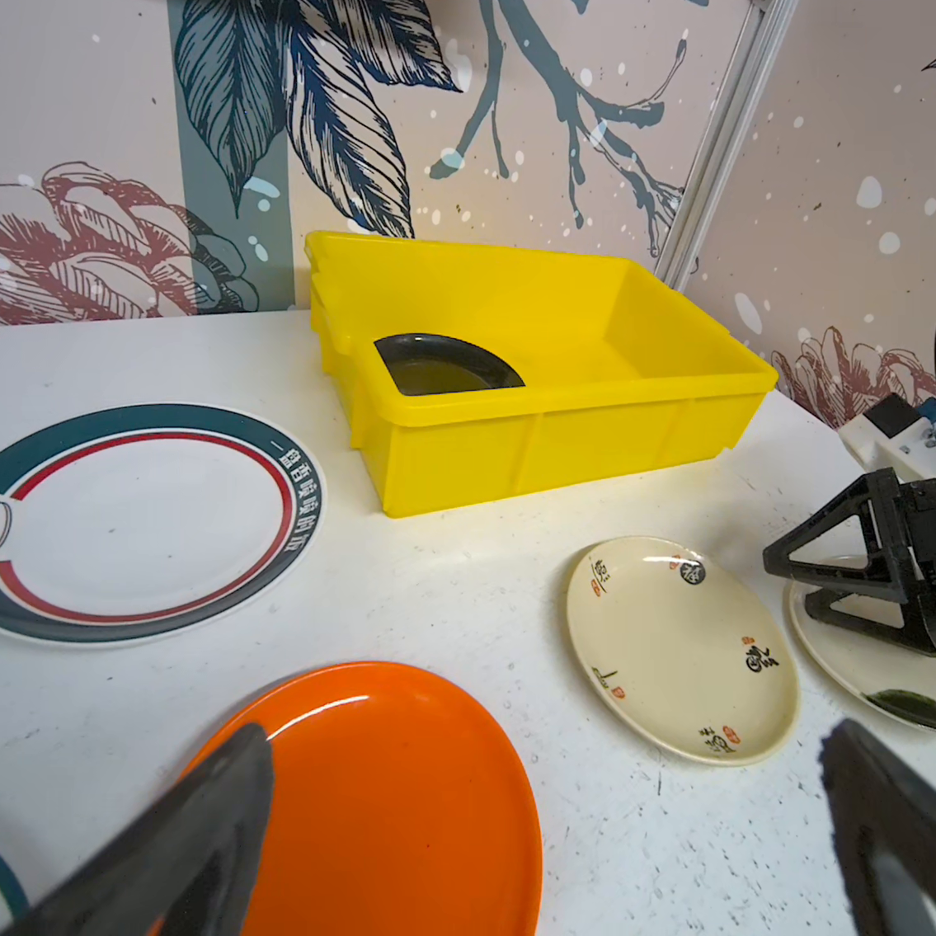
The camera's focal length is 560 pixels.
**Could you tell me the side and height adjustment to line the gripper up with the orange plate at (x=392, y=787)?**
left by 6.7 centimetres, down by 16.2 centimetres

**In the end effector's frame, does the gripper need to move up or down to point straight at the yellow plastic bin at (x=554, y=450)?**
down

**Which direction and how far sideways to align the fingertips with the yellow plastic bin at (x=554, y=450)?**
right by 1.2 centimetres

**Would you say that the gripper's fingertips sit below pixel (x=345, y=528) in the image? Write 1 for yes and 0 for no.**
1

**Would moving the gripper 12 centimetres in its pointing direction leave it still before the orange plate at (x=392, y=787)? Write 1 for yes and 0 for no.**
0

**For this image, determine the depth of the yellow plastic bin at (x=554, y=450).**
roughly 41.8 centimetres

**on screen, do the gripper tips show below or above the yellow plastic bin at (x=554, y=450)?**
below

